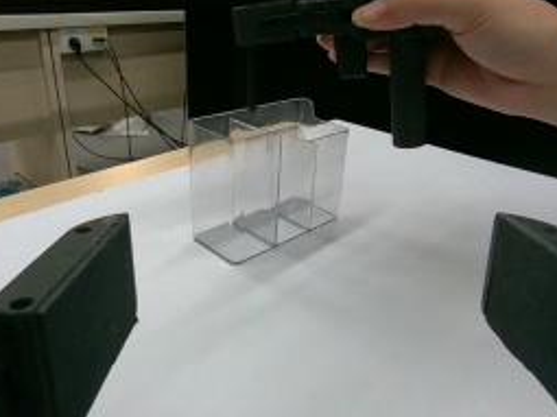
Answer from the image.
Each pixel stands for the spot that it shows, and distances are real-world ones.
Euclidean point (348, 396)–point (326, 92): 1.20 meters
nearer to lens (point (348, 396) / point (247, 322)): point (348, 396)
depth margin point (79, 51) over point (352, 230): 1.17 meters
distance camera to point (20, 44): 1.47 meters
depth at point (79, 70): 1.63 meters
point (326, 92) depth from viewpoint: 1.37 meters
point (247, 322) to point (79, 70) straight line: 1.58 meters
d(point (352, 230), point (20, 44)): 1.47 meters
